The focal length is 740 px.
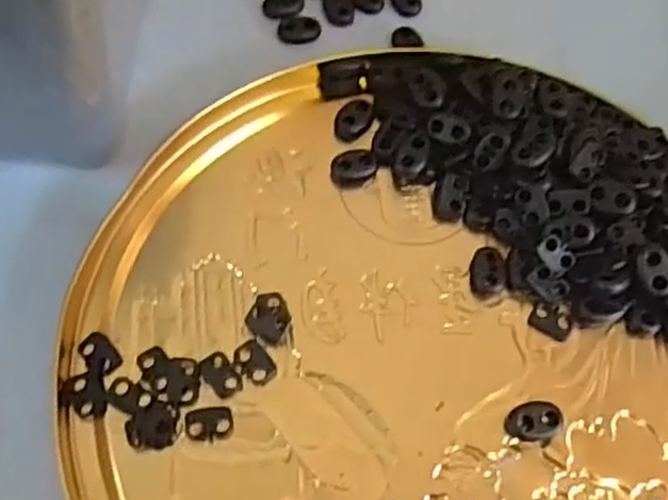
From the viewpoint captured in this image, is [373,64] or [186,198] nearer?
[186,198]

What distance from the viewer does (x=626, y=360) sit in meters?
0.307

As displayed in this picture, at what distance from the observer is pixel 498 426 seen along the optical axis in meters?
0.295

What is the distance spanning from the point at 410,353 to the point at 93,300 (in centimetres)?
13.4

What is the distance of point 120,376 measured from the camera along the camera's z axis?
0.971 feet

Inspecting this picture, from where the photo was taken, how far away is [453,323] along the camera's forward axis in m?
0.313

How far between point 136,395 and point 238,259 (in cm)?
7.1

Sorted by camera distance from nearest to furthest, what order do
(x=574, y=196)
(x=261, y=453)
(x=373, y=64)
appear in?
(x=261, y=453) → (x=574, y=196) → (x=373, y=64)

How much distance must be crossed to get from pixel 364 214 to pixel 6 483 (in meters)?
0.182

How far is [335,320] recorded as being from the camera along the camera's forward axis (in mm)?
312

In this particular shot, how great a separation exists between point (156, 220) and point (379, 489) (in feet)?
0.486

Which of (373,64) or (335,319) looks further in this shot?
(373,64)

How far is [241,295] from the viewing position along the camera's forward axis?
0.315 metres

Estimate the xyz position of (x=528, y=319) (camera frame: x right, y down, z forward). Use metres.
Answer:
(0.083, 0.030, 0.315)

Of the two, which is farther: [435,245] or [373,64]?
[373,64]

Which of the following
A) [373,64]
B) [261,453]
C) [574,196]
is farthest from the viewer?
[373,64]

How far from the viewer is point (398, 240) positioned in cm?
32.9

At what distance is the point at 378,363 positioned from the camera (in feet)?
1.006

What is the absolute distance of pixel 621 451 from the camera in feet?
0.957

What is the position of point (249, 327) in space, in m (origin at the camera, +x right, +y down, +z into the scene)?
(-0.035, 0.032, 0.307)

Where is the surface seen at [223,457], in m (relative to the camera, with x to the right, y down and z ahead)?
(-0.043, 0.081, 0.287)

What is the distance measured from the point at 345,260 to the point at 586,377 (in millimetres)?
112
